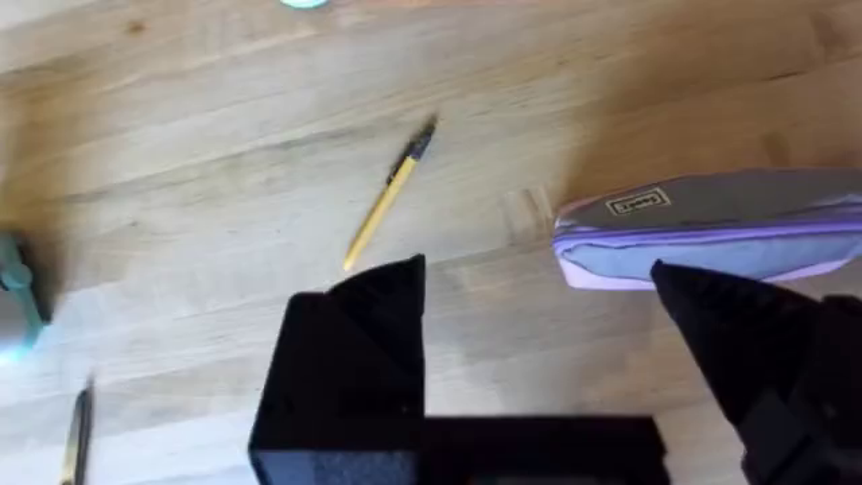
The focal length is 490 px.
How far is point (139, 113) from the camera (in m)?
0.48
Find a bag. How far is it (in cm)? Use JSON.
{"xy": [758, 224], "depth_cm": 30.7}
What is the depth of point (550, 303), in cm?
41.4
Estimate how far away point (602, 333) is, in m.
0.41
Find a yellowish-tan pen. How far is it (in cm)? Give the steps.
Pixel: (399, 175)
Edge pixels: (343, 264), (434, 119)
Size in pixels = sqrt((434 - 343)^2 + (264 - 119)^2) = 171 px
Real size ≈ 15.3 cm
Distance from the camera = focal length * real size / size in pixels = 490 * 15.3 / 171 = 43.8 cm
